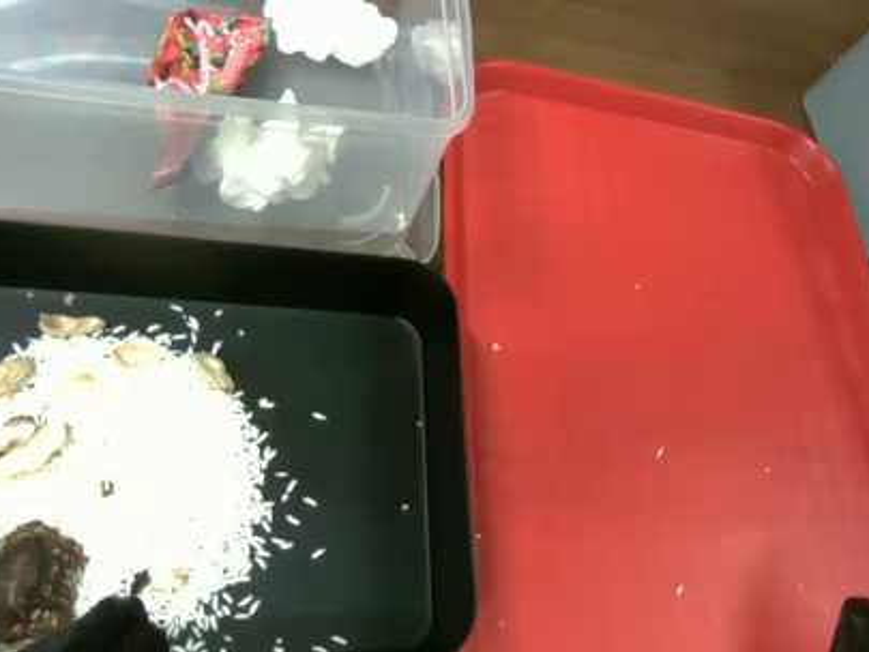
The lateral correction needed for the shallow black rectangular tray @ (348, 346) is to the left.
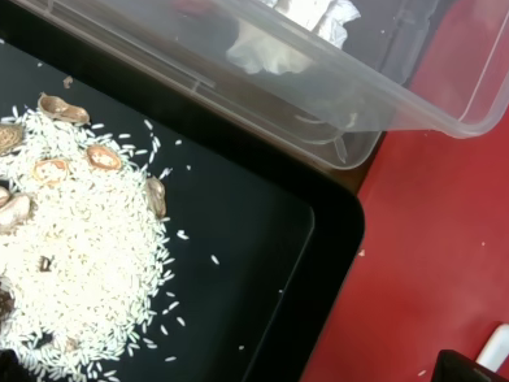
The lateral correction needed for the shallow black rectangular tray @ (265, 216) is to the right.
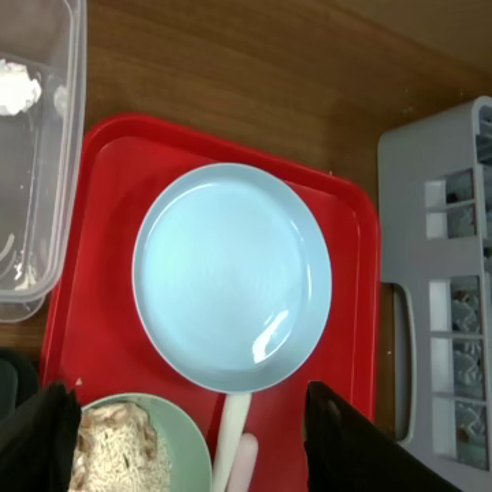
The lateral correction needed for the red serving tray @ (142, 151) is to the left.
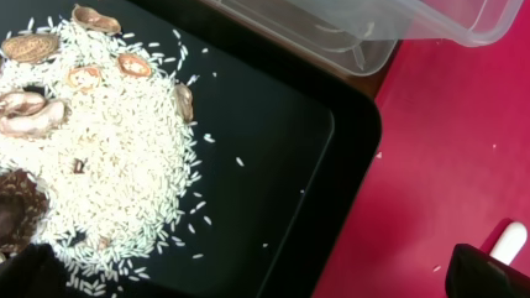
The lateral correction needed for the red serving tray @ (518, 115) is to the right.
